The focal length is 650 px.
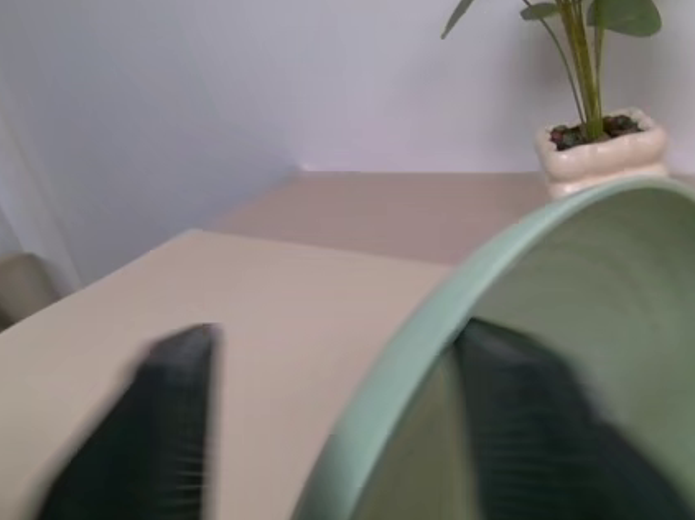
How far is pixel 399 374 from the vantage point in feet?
0.297

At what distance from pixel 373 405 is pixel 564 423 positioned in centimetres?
2.5

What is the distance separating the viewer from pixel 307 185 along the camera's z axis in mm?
939

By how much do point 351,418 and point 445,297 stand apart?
2.4 cm

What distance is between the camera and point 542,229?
0.109m

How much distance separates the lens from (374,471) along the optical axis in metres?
0.082

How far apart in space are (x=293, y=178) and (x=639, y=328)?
82.1cm

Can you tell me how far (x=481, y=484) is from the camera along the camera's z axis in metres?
0.077

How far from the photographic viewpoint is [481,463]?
0.078 m

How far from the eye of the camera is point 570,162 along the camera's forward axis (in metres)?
0.552

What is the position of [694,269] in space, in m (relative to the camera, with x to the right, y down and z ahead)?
(0.081, 0.002, 0.163)

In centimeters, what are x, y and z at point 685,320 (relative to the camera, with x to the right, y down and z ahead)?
(8.4, 1.5, 17.1)

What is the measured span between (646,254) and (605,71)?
54.0 centimetres

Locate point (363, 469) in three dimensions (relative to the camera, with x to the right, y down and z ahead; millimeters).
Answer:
(2, 26, 81)

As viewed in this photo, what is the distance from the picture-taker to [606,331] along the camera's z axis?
0.517 feet

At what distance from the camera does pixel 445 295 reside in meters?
0.100

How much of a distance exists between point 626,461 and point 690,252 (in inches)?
4.12
